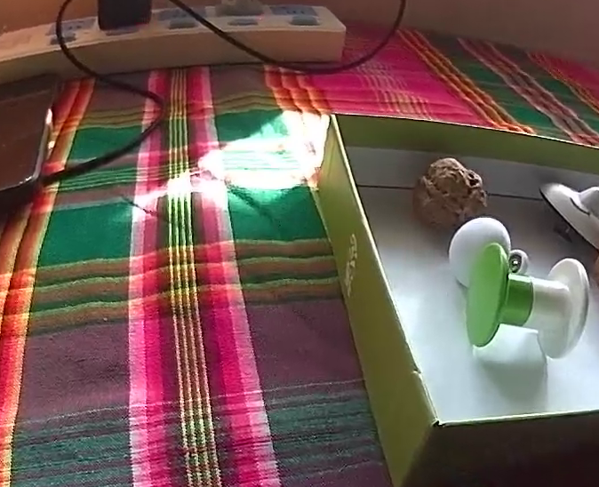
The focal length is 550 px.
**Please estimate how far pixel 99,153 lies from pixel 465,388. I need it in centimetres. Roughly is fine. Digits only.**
20

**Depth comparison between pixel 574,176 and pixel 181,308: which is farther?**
pixel 574,176

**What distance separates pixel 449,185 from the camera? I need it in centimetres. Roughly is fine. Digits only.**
20

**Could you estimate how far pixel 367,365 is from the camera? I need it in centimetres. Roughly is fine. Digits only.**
15

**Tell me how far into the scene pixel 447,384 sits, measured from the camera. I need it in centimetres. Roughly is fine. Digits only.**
16

